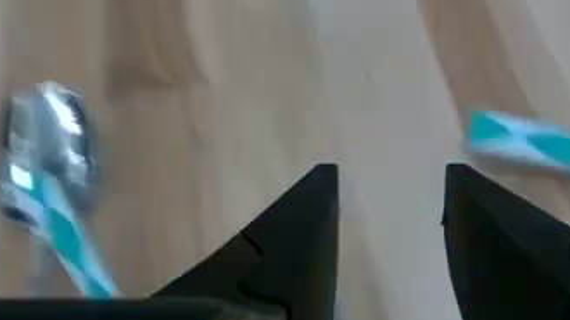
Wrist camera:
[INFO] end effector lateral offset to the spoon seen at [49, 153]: 11.1 cm to the left
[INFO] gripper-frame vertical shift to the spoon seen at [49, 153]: 3.2 cm down
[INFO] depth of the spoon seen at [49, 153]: 19.1 cm
